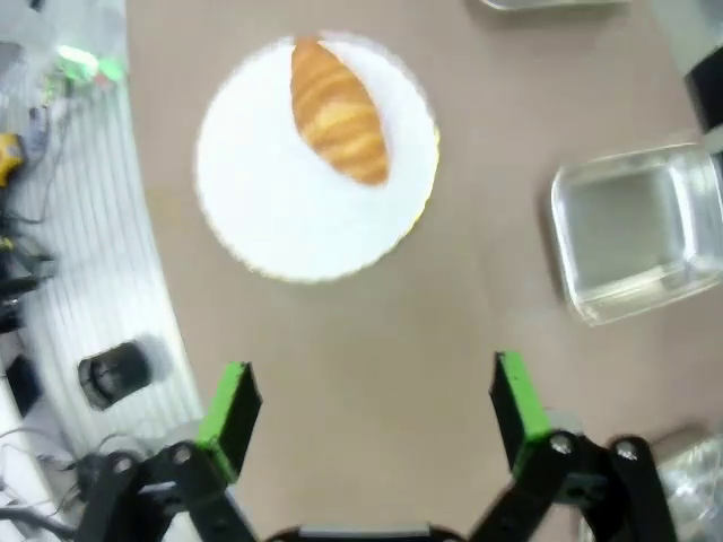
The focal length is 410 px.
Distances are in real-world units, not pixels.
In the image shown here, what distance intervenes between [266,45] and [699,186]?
1.472ft

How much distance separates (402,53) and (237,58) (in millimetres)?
169

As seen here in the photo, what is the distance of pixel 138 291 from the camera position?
1.847ft

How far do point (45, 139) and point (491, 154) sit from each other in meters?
0.76

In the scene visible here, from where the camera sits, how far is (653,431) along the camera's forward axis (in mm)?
340

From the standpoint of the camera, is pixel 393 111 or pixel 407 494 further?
pixel 407 494

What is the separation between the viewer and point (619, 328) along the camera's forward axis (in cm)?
34.0

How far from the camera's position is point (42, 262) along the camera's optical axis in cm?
58.2

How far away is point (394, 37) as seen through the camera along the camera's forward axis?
342mm

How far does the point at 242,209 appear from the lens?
1.226 feet

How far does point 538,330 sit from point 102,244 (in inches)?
24.84

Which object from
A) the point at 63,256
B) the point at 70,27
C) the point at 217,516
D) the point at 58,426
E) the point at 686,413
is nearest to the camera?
the point at 217,516

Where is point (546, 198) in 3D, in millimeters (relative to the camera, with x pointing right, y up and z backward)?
(166, 73, -339)

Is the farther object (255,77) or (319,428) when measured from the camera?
(319,428)

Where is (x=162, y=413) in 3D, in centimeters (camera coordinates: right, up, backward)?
(-32.4, -21.8, -58.4)

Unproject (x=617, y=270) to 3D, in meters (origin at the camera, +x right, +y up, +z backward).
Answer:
(0.239, 0.008, -0.331)

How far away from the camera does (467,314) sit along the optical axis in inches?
14.18

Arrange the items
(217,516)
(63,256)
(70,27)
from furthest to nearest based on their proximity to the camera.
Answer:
(63,256) → (70,27) → (217,516)

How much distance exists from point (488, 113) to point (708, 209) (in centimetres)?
23.5

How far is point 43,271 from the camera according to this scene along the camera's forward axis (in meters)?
0.58

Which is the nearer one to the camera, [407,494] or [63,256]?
[407,494]

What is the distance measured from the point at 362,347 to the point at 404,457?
0.407 ft

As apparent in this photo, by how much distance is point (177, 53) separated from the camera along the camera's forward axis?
37.6cm
